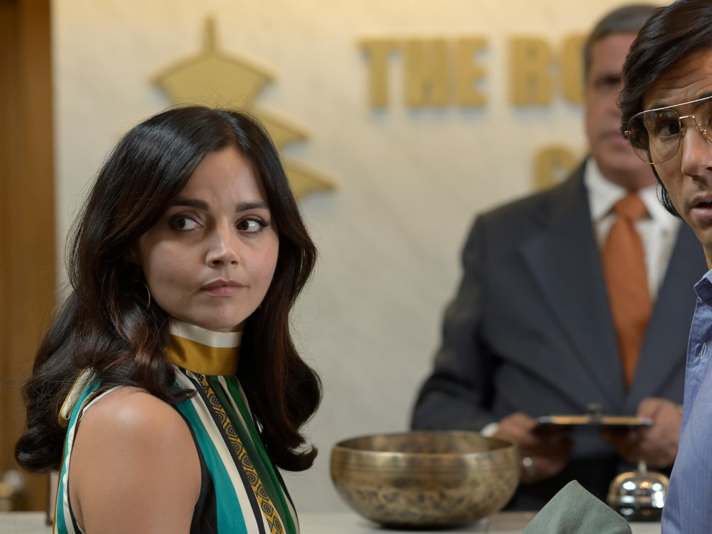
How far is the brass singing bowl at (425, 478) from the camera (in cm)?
268.3
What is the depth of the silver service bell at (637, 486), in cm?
274.9
